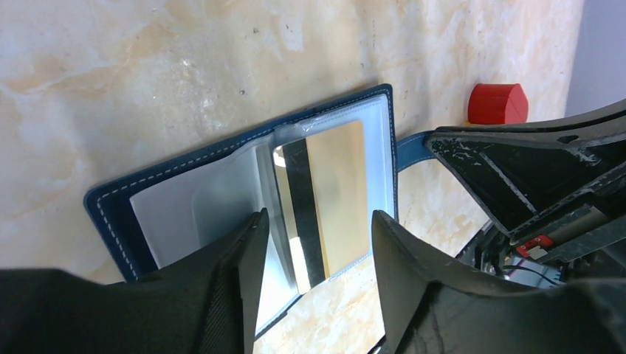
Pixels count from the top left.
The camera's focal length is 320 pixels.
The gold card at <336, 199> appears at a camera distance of 168 mm.
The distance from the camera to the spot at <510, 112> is 270 mm.
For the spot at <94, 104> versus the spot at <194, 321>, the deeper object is the spot at <94, 104>.
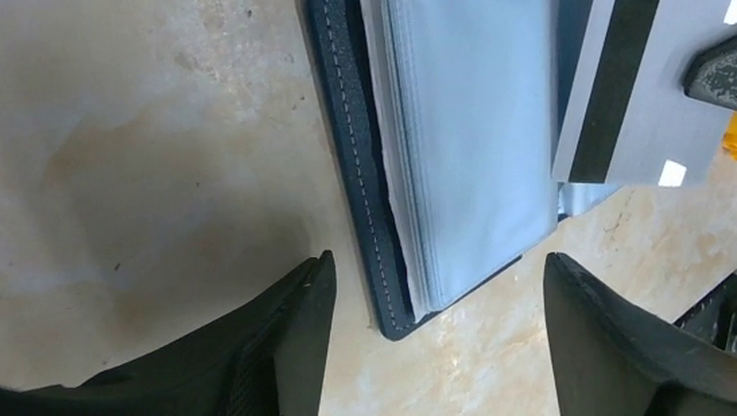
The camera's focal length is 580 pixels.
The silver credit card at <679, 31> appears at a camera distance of 156 mm.
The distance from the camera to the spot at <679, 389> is 62 mm.
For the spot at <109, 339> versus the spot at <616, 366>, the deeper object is the spot at <109, 339>.
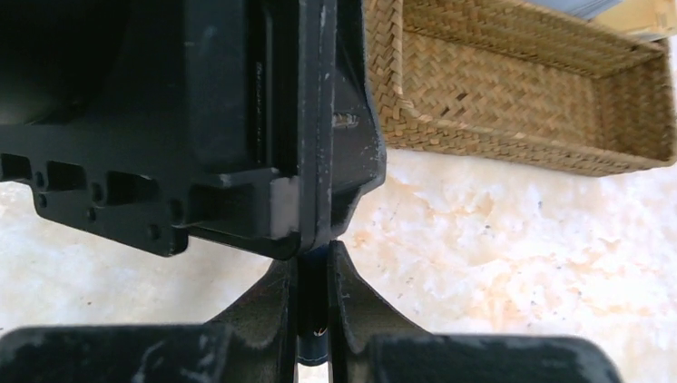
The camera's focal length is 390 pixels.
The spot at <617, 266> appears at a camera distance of 359 mm.
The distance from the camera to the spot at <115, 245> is 228 mm.
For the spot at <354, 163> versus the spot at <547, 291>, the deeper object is the spot at <547, 291>.
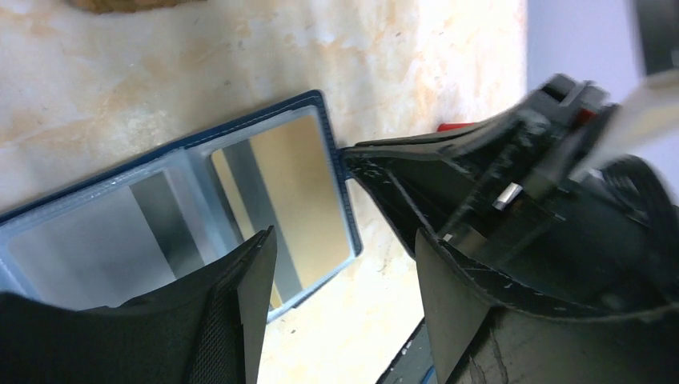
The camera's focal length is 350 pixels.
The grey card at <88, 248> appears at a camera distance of 119 mm.
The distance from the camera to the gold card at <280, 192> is 172 mm.
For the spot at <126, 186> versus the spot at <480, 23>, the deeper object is the spot at <480, 23>.
